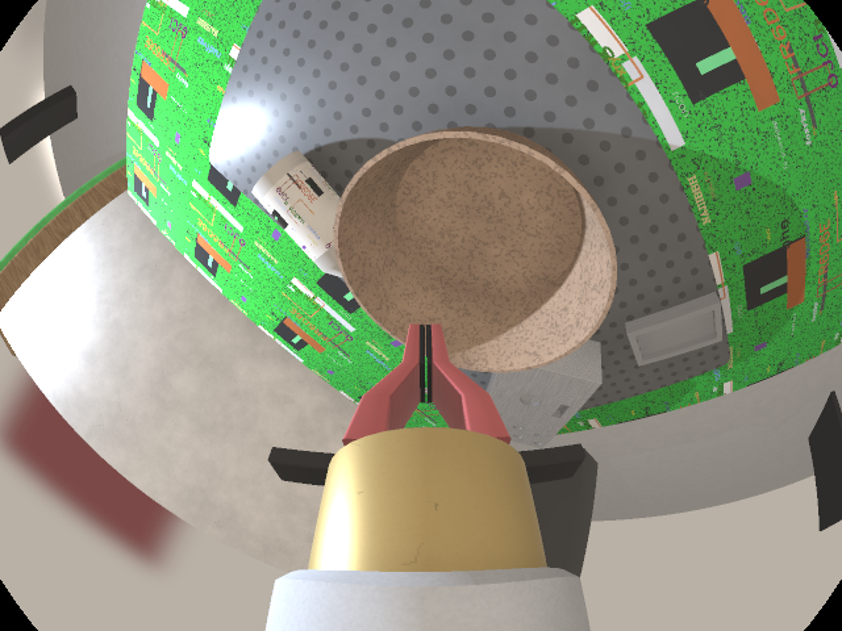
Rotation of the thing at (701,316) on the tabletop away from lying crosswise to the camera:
43 degrees
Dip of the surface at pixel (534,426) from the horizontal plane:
1 degree
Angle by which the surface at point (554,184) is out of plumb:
90 degrees
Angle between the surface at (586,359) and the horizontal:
90 degrees
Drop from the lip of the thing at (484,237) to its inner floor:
83 mm
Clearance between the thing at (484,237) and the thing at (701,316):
93 mm
